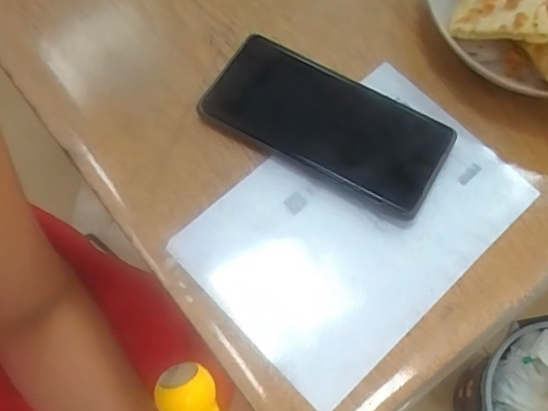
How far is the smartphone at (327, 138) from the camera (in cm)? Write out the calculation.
Edges: (222, 71), (435, 179)
Real span across the line of sight ≈ 16.2 cm
Span in pixels = √((435 - 222)² + (179 - 71)²) = 239 px
Focal length ≈ 490 px
Depth = focal length · real span / span in pixels = 490 · 16.2 / 239 = 33.2 cm
